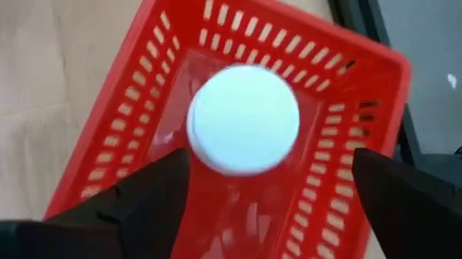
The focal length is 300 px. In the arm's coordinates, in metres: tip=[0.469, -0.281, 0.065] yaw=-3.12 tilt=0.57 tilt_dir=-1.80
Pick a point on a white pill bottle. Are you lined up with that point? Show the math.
White pill bottle: pixel (244, 121)
Where the gripper would land: (270, 159)
Gap right in the image ≈ -0.012 m
Gap up in the image ≈ 0.012 m
Image right, in the arm's axes = (cos(yaw), sin(yaw)) = (cos(-3.12), sin(-3.12)) = (-1.000, -0.022)
Image up, in the arm's axes = (-sin(yaw), cos(yaw)) = (0.022, -1.000)
Move = gap right × image right + gap up × image up = -0.012 × (-1.000, -0.022) + 0.012 × (0.022, -1.000) = (0.012, -0.012) m
Goal = tip + move = (0.469, -0.281) + (0.012, -0.012) = (0.481, -0.293) m
Length of the move = √(0.012² + (-0.012)²) = 0.017 m
Lined up (within 0.02 m)? 0.017 < 0.02, so yes
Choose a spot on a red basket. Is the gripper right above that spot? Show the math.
Red basket: pixel (350, 70)
Where the gripper would land: (270, 159)
Gap right in the image ≈ 0.044 m
Gap up in the image ≈ 0.042 m
Image right, in the arm's axes = (cos(yaw), sin(yaw)) = (cos(-3.12), sin(-3.12)) = (-1.000, -0.022)
Image up, in the arm's axes = (-sin(yaw), cos(yaw)) = (0.022, -1.000)
Move = gap right × image right + gap up × image up = 0.044 × (-1.000, -0.022) + 0.042 × (0.022, -1.000) = (-0.043, -0.043) m
Goal = tip + move = (0.469, -0.281) + (-0.043, -0.043) = (0.426, -0.324) m
Length of the move = √((-0.043)² + (-0.043)²) = 0.061 m
Lined up (within 0.02 m)? 0.061 ≥ 0.02, so no
